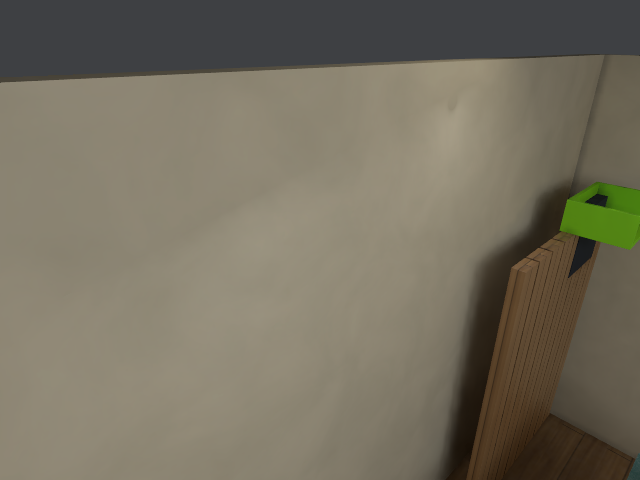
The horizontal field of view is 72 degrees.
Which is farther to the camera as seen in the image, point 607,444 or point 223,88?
point 607,444

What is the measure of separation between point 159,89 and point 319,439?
4.094 ft

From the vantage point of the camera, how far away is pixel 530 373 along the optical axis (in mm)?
2368

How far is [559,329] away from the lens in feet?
8.288

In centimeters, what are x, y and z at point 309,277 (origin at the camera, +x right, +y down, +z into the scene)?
(-2.9, 10.4, 123.0)

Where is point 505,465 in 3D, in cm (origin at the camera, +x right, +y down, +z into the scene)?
(110.2, 134.0, 263.0)

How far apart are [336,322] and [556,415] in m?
2.644

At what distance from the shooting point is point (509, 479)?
2.730 m

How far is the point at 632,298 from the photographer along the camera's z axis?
2.621 meters

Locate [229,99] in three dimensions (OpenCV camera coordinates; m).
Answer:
(-0.182, -0.282, 0.888)

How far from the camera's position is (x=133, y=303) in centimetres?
87.7

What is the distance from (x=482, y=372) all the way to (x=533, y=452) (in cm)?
83.5

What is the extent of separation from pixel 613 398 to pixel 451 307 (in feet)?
5.703

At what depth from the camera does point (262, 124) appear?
96.3cm

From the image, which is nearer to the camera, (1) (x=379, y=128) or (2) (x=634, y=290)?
(1) (x=379, y=128)

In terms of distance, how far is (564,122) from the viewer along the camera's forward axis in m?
2.271

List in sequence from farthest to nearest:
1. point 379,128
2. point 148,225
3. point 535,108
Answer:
1. point 535,108
2. point 379,128
3. point 148,225

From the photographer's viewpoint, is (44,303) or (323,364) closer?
(44,303)

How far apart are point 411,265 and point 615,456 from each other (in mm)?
2433

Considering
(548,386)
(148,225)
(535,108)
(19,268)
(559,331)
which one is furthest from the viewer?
(548,386)

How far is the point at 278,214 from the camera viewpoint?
1.076 metres

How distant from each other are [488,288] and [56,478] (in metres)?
1.945

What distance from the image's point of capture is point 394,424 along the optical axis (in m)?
1.937
